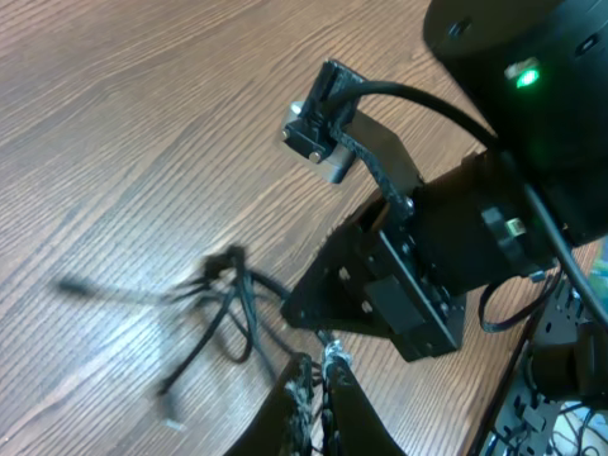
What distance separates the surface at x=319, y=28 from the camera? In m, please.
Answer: 0.612 m
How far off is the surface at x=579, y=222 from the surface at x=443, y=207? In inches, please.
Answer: 2.0 in
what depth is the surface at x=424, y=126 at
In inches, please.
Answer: 23.9 in
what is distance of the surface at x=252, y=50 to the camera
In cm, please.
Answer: 56.0 cm
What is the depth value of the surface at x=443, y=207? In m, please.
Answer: 0.176 m
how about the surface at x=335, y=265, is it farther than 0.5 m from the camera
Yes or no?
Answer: no
